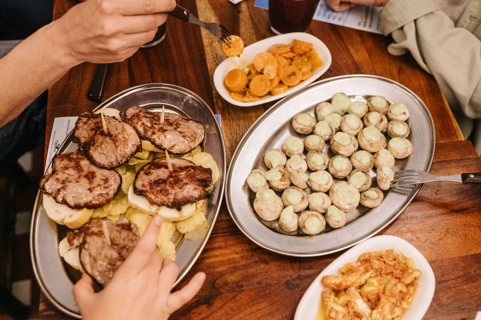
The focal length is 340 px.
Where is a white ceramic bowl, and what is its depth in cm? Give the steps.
Location: (263, 48)
Edge pixels: (213, 82), (327, 47)
Apparent span = sqrt((327 - 213)**2 + (82 - 47)**2) = 119 px
True span ~ 19.4 cm
Distance from the camera = focal length * true span / apparent span = 340 * 19.4 / 119 = 55.4 cm
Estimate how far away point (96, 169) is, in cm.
43.8
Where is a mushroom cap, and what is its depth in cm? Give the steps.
Location: (267, 205)
Edge pixels: (259, 190), (275, 218)
Apparent span = sqrt((275 - 259)**2 + (218 - 190)**2) = 32 px
True span ~ 4.2 cm
Distance from the camera = focal length * true span / apparent span = 340 * 4.2 / 32 = 44.6 cm
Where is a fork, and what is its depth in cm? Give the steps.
Location: (206, 25)
Edge pixels: (173, 9), (231, 43)
Apparent span = sqrt((231 - 173)**2 + (43 - 9)**2) = 67 px
True span ~ 10.2 cm
Distance from the camera = focal length * true span / apparent span = 340 * 10.2 / 67 = 51.8 cm
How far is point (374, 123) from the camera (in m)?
0.505
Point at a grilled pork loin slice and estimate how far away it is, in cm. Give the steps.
Location: (166, 132)
Edge pixels: (120, 114), (201, 141)
Apparent span = sqrt((201 - 120)**2 + (141 - 114)**2) = 85 px
True span ~ 11.9 cm
Distance from the camera = focal length * true span / apparent span = 340 * 11.9 / 85 = 47.6 cm
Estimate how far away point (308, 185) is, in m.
0.478
